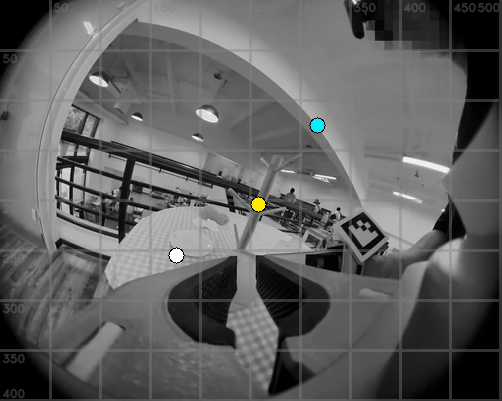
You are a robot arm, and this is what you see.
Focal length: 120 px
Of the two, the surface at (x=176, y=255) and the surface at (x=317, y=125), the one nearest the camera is the surface at (x=176, y=255).
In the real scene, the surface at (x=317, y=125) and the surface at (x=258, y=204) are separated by 6 ft, point to point.
